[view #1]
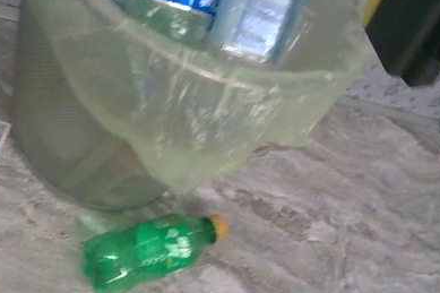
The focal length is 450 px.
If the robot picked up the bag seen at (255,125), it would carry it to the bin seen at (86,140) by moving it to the left in the frame.
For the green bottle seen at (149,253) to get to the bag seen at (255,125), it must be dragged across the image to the right.
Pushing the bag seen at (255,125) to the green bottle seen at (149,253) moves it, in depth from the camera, farther
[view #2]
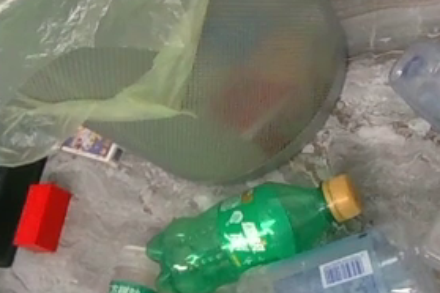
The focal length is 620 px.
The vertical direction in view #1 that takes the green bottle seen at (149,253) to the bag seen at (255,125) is up.
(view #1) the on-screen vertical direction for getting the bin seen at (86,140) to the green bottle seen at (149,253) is down
